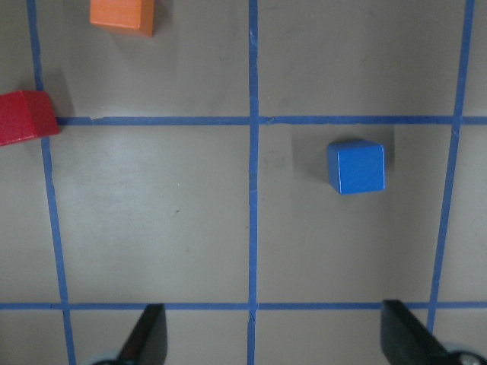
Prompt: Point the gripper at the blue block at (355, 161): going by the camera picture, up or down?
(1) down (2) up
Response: (2) up

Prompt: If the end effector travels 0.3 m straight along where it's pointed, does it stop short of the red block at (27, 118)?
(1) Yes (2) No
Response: (2) No

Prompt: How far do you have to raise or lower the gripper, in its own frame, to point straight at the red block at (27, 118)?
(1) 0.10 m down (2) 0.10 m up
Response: (2) 0.10 m up

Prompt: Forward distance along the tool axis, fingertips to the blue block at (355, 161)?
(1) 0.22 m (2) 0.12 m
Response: (1) 0.22 m

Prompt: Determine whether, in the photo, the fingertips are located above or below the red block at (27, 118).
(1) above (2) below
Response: (2) below

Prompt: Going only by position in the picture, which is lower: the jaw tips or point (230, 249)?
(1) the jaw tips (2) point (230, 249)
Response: (1) the jaw tips

